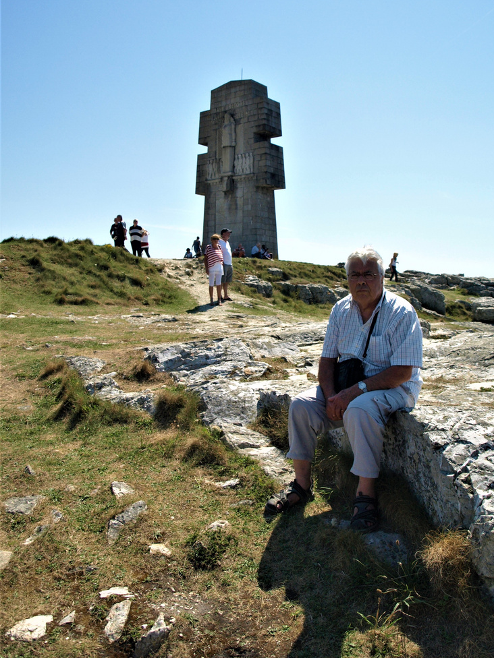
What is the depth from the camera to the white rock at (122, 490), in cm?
420.7
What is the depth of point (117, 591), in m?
3.066
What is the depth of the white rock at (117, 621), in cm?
286.2
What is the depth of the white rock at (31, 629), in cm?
277.3
